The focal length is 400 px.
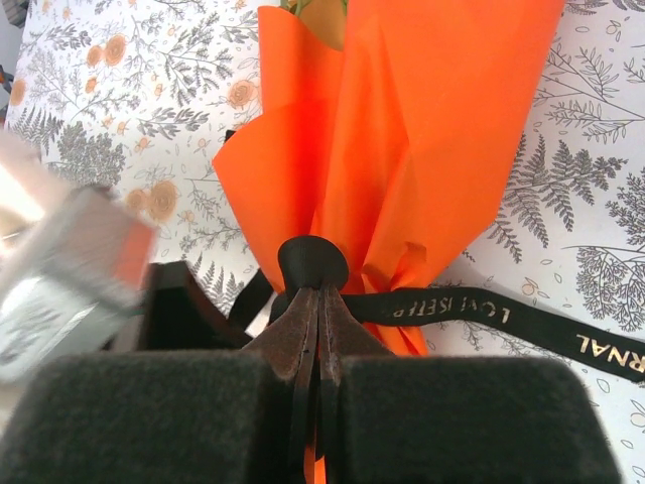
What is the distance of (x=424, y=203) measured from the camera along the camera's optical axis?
0.731ft

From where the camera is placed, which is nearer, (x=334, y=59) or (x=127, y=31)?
(x=334, y=59)

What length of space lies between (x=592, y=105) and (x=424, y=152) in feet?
0.447

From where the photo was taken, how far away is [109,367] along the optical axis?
0.112ft

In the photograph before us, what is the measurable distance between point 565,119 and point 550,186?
0.151 ft

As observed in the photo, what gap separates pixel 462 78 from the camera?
0.217 m

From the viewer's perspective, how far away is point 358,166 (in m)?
0.239

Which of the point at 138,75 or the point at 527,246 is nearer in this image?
the point at 527,246

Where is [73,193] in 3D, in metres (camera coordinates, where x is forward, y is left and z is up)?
(0.103, 0.066, 0.012)

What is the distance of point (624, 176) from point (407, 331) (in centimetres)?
16.8

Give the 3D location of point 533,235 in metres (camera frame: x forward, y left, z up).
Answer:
(0.267, -0.142, 0.003)

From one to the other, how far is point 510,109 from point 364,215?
10.3 cm

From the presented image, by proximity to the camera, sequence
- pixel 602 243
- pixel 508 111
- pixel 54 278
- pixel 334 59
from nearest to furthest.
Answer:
pixel 54 278, pixel 508 111, pixel 602 243, pixel 334 59

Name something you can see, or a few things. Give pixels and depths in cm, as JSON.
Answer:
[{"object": "ribbon", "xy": [474, 311], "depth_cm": 27.3}]

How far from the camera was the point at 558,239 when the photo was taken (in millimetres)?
261

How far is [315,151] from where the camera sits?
29.4cm

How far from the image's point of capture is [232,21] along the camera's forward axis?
0.408m

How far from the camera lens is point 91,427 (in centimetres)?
3.1
